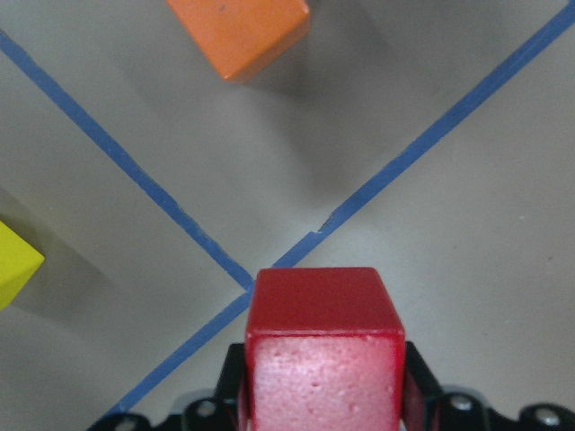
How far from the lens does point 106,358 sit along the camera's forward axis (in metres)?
0.29

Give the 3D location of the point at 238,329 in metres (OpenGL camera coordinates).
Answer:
(-0.034, -0.077, -0.281)

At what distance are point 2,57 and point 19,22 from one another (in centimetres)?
2.3

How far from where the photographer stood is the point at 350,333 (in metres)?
0.13

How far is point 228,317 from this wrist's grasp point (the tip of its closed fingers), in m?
0.13

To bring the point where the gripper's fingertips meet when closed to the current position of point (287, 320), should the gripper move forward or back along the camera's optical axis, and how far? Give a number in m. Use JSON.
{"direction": "back", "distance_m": 0.027}

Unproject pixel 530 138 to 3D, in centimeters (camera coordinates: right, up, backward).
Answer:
(13.8, 4.4, -23.9)

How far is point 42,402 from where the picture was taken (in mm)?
304

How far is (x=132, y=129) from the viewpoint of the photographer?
249 millimetres

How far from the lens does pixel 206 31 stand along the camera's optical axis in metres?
0.19

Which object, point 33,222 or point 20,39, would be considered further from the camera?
point 33,222

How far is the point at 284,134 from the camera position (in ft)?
0.80

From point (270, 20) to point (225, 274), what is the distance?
155 mm

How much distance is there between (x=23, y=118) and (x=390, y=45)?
0.22 metres

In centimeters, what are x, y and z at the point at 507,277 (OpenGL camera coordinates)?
(13.7, -3.9, -26.3)

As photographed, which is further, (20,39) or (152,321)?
(152,321)

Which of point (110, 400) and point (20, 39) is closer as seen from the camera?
point (20, 39)

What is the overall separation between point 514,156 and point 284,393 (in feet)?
0.64

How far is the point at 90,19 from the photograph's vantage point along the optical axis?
0.765ft

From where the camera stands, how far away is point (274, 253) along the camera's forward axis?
10.44 inches

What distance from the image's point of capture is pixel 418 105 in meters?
0.24

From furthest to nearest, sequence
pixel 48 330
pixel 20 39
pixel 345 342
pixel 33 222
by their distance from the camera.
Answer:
pixel 48 330, pixel 33 222, pixel 20 39, pixel 345 342

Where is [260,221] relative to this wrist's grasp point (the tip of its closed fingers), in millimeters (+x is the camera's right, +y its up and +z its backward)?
(-29, 54, -100)

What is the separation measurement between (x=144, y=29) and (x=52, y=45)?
55mm

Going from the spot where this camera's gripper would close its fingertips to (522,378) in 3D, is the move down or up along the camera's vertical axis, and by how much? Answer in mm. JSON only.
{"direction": "down", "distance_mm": 53}

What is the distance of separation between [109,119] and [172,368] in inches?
6.74

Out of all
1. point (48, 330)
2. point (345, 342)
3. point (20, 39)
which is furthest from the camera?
point (48, 330)
